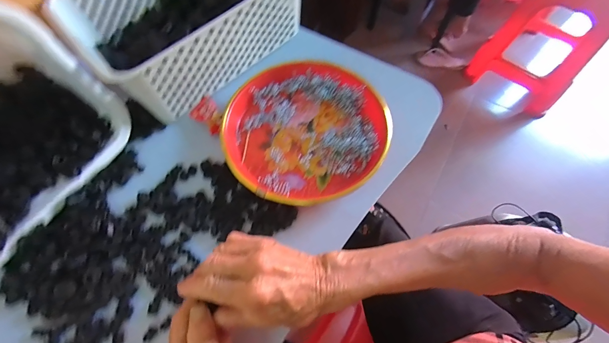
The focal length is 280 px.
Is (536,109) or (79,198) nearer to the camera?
(79,198)

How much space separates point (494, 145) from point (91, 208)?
1499 millimetres

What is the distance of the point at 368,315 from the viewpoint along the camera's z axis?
488 millimetres

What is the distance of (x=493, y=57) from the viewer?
130.3cm

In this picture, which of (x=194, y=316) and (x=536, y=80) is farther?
(x=536, y=80)

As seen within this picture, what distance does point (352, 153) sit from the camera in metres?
0.376

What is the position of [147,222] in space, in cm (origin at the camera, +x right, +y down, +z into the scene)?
(-19.2, 6.2, 34.4)

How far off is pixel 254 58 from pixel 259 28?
0.045 m

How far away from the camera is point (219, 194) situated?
36.2 cm

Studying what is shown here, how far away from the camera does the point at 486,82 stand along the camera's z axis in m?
1.319

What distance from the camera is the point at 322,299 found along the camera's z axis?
0.254 meters

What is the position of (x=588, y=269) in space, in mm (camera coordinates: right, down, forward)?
(226, 78, 225)

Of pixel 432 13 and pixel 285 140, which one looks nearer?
pixel 285 140

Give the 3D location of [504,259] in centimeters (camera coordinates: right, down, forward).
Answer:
(19.2, 8.4, 27.0)

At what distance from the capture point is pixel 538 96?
1264mm

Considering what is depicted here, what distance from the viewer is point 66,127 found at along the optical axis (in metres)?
0.364

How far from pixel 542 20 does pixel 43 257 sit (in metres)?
2.018

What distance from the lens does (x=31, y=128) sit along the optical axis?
34.7cm

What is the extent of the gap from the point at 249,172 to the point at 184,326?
188 millimetres

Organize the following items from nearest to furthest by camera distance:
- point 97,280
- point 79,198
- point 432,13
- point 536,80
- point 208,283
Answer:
point 208,283, point 97,280, point 79,198, point 536,80, point 432,13

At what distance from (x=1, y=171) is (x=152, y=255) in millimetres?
202

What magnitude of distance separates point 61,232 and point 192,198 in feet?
0.479

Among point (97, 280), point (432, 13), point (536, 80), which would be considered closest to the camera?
point (97, 280)
